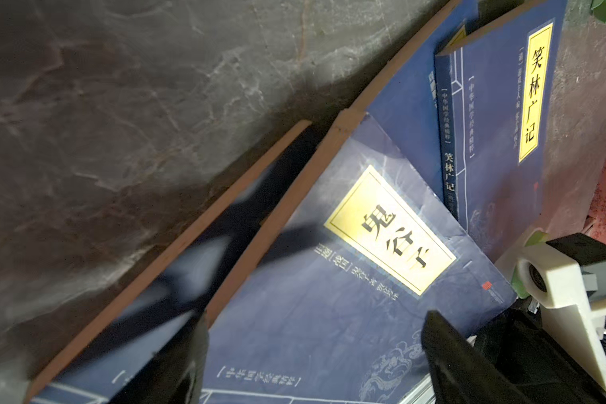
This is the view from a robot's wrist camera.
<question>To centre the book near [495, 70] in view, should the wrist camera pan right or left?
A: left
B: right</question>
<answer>B: right</answer>
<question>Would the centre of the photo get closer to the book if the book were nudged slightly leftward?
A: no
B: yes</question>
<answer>B: yes</answer>
